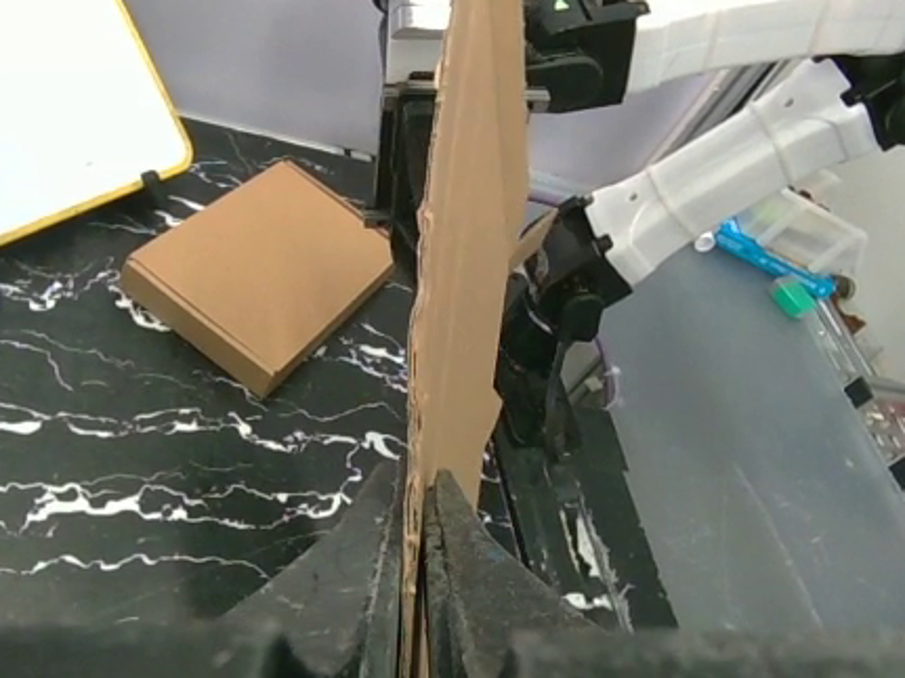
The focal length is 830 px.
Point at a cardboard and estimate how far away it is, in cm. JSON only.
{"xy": [257, 276], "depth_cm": 61.6}
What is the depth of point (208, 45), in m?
0.735
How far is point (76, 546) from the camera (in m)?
0.470
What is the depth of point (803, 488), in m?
0.803
